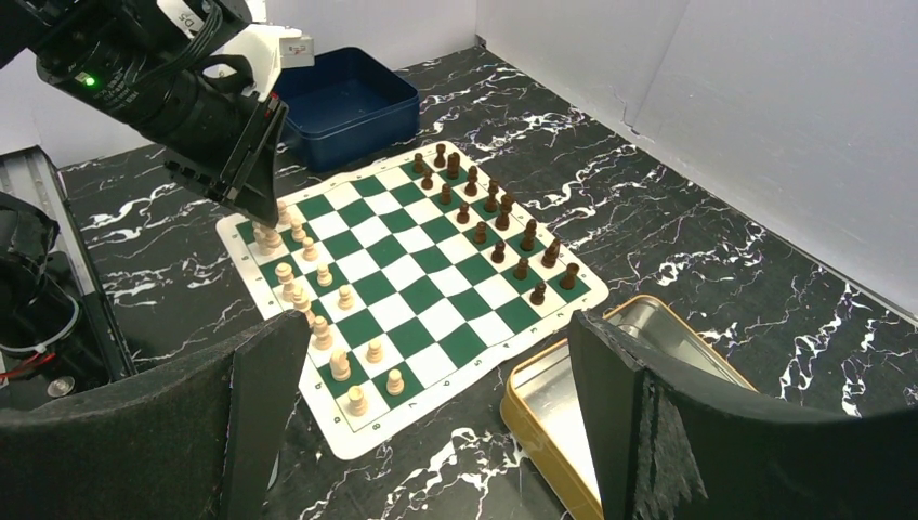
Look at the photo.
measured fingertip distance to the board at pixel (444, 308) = 34.6 centimeters
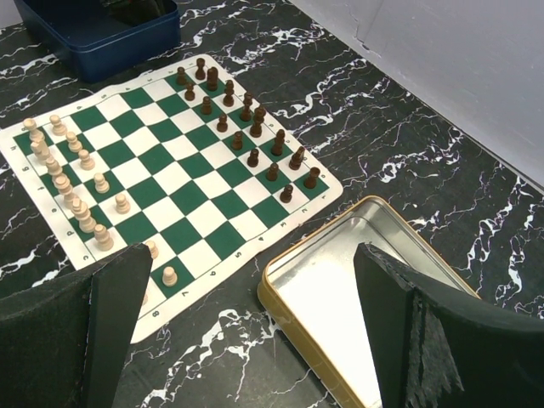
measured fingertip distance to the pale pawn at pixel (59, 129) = 43.9 centimeters
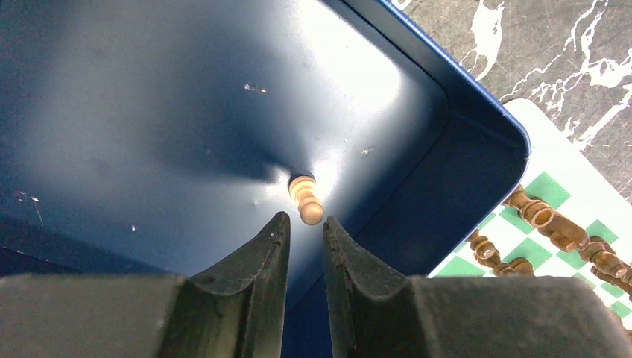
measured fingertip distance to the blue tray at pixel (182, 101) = 7.6 centimeters
